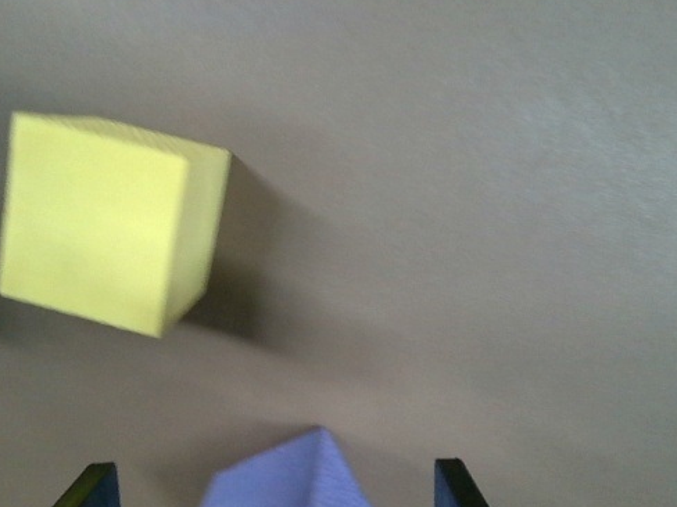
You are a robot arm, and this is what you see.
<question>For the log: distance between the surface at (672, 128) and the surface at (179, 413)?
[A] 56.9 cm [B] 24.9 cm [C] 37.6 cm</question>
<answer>B</answer>
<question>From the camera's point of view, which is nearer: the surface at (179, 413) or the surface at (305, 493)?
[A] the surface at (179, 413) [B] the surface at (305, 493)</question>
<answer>B</answer>
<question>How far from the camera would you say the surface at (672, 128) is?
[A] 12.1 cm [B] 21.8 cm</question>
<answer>B</answer>
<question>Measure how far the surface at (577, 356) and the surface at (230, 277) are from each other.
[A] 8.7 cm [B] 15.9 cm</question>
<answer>B</answer>
